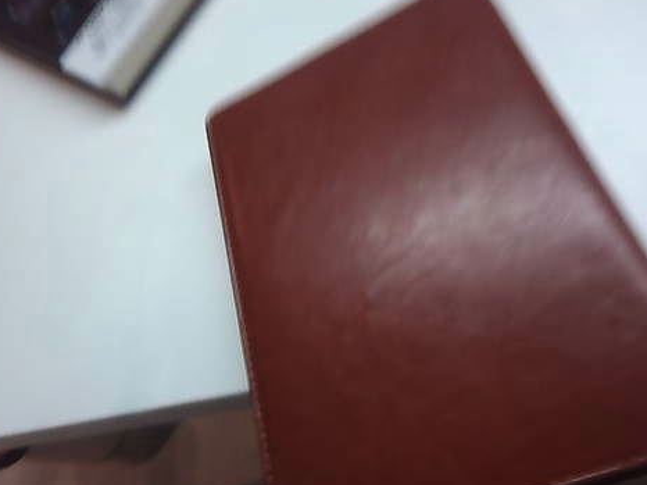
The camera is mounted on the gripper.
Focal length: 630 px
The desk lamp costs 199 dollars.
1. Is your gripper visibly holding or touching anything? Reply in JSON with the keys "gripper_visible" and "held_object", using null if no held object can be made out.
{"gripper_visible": false, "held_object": null}
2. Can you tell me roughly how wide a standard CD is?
A standard CD is about 12 centimetres across.
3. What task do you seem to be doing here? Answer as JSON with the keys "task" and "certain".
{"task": "possibly handling or moving a reddish-brown, book-like object at a white table", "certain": false}
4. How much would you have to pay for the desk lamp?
The desk lamp costs 199 dollars.
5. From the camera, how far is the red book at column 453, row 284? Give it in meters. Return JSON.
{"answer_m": 0.221}
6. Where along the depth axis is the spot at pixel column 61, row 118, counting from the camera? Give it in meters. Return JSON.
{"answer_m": 0.431}
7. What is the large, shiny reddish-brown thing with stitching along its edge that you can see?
It looks like a book or notebook with a leather-like cover.
